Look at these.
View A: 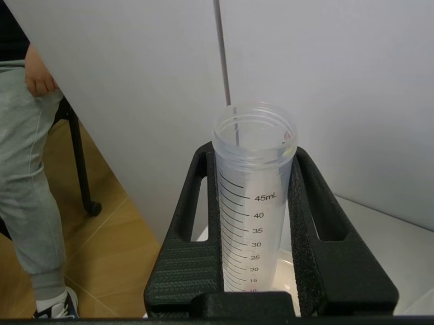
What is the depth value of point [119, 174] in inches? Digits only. 33.6
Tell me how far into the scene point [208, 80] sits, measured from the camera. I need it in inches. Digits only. 13.3
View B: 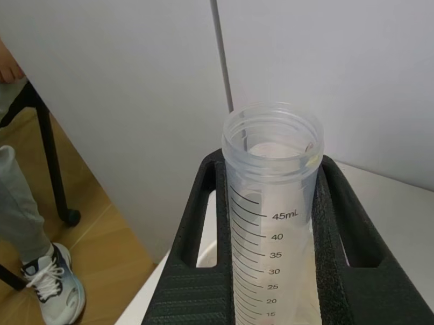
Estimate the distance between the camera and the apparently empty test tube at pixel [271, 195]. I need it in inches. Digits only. 4.3
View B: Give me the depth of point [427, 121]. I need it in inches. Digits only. 10.1
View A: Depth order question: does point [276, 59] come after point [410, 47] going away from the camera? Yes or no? yes
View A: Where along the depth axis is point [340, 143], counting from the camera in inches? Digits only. 11.7
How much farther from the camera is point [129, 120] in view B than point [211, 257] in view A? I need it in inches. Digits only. 18.7
